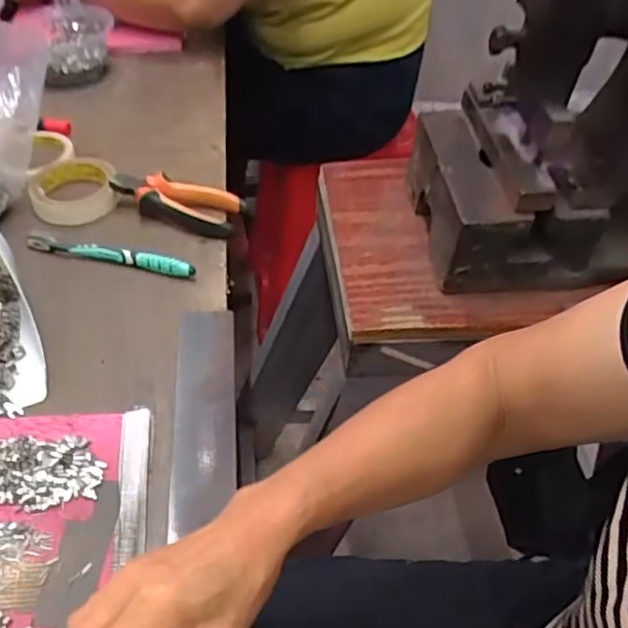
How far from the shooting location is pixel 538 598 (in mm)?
511

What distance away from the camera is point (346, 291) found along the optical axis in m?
0.67

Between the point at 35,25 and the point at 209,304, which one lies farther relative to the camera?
the point at 35,25

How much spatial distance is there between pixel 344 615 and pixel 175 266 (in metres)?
0.36

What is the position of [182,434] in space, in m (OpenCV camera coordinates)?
(-0.104, 0.095, 0.467)

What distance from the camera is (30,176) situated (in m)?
0.74

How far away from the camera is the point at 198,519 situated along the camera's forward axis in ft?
1.35

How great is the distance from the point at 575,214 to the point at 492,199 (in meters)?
0.07

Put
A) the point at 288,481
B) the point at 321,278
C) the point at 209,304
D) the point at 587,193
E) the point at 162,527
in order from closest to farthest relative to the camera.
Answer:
the point at 288,481
the point at 162,527
the point at 209,304
the point at 587,193
the point at 321,278

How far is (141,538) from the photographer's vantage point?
39.6cm

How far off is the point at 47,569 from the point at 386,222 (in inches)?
21.15

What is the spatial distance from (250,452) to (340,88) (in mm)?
669

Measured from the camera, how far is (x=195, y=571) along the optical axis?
28.6 cm

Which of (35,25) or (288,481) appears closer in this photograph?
(288,481)

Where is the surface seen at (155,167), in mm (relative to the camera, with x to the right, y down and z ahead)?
(-201, -168, 792)

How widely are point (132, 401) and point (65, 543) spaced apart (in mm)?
145

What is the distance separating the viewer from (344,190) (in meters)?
0.81

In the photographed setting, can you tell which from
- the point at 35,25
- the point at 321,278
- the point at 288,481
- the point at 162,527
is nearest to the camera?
the point at 288,481

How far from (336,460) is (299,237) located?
3.275 ft

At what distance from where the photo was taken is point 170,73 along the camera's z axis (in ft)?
3.21

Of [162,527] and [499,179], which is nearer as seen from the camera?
[162,527]

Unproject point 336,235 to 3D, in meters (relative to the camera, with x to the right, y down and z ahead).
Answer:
(0.015, -0.075, 0.739)

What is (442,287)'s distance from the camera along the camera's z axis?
0.67 meters
